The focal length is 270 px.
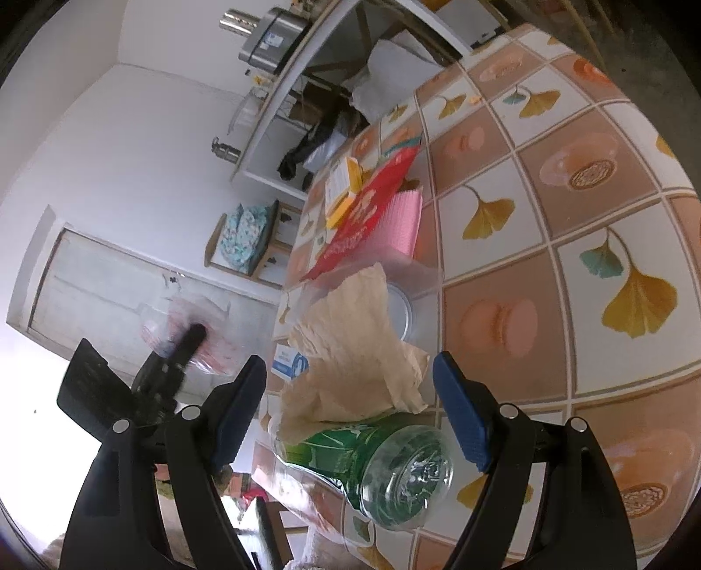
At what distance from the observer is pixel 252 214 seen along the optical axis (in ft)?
5.137

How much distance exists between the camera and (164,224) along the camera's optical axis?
59.93 inches

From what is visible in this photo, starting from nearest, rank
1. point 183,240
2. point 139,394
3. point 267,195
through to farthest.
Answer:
point 139,394 < point 183,240 < point 267,195

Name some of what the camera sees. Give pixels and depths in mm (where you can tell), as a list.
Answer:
- tablecloth [548,228]: 143 mm
- red box [368,210]
- crumpled paper [355,350]
- uncollected green bottle [385,469]: 119 mm

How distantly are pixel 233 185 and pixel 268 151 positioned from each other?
399 millimetres

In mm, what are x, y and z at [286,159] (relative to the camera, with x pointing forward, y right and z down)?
(1325, -334, -716)

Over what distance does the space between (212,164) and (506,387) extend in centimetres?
220.8

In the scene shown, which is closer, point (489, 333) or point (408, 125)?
point (489, 333)

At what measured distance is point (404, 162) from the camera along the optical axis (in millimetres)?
272

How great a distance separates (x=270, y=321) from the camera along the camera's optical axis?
6.498ft

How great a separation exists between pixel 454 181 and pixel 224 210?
1.827 metres

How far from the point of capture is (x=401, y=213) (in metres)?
0.253

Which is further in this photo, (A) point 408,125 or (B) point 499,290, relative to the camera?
(A) point 408,125

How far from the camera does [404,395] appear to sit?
15.4 centimetres

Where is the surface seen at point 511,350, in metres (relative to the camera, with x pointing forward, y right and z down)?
(0.145, 0.103, 0.038)

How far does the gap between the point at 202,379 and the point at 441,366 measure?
191.5 cm

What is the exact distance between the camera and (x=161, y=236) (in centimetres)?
151.2

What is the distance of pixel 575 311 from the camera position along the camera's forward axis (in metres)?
0.114
